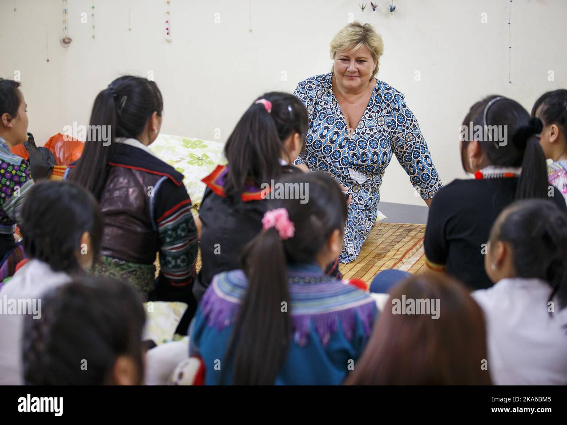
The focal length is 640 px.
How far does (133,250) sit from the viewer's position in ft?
6.14

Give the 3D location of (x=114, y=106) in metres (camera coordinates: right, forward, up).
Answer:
(-0.50, 1.89, 0.31)

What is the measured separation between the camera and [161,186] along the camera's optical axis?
187 cm

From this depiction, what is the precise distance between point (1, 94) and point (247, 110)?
97cm

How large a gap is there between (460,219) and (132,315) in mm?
1056

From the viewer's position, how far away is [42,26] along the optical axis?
4.66m

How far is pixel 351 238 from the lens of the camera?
2960 mm

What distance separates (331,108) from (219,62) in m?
1.59

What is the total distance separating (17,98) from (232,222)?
3.43 feet

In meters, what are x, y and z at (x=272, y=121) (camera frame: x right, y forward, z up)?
(-0.03, 1.82, 0.26)

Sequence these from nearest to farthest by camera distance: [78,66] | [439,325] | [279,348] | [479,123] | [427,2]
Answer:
[439,325]
[279,348]
[479,123]
[427,2]
[78,66]

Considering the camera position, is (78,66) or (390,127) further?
(78,66)

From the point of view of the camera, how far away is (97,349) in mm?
980

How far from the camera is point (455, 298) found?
3.30 feet

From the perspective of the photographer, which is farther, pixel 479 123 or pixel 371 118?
pixel 371 118

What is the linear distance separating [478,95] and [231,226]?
2753 mm

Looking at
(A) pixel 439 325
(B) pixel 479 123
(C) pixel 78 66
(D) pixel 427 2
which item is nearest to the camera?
(A) pixel 439 325

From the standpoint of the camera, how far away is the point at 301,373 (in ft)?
4.14

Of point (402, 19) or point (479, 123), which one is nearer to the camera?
point (479, 123)

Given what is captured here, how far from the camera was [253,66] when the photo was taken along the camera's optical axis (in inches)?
172

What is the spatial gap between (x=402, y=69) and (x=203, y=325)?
3.15 metres

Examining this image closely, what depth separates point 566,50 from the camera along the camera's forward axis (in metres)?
3.83

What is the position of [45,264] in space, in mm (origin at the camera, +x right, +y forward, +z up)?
(-530, 1416, -115)
